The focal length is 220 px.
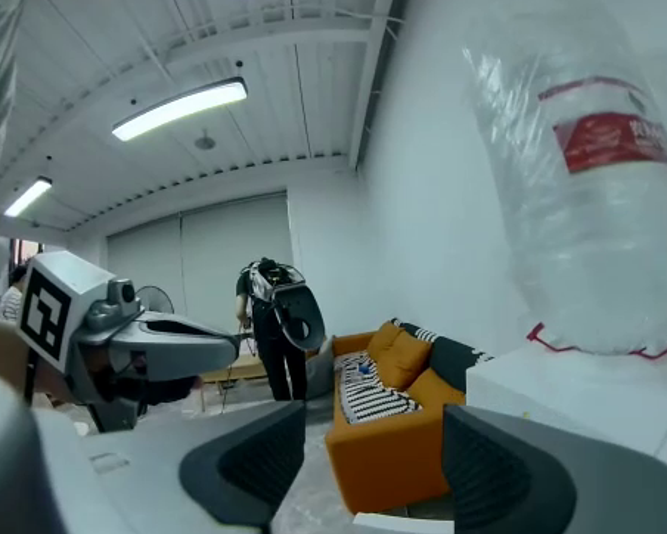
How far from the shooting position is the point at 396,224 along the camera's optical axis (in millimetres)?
1867

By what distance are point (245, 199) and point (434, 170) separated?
9.920ft

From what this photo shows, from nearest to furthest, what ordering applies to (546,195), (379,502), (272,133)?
(546,195) < (379,502) < (272,133)

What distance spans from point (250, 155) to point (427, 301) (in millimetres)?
2910

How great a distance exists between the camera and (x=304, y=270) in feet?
9.662

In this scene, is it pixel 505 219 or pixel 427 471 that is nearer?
pixel 505 219

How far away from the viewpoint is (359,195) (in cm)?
308.1

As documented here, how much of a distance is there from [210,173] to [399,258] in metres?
3.008

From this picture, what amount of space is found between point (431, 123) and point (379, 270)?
1815 millimetres

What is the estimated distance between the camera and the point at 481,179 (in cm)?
72.2

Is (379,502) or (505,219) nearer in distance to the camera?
(505,219)

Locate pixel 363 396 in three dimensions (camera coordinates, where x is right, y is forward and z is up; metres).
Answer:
(0.156, 1.145, -0.742)

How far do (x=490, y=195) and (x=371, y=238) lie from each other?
223.2 centimetres

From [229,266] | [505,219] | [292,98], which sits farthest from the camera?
[229,266]

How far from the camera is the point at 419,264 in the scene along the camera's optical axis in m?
1.441

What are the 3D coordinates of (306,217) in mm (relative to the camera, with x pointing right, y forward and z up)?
(-377, 3083, 675)

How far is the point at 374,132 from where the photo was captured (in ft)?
7.354

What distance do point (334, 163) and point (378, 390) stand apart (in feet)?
9.879

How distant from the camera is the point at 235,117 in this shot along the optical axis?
2.168 meters

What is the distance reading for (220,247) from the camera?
3307 mm

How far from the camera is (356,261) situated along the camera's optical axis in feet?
9.525

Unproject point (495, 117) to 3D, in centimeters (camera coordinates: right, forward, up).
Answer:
(20.2, 22.4, 20.9)

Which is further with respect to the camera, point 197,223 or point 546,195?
point 197,223
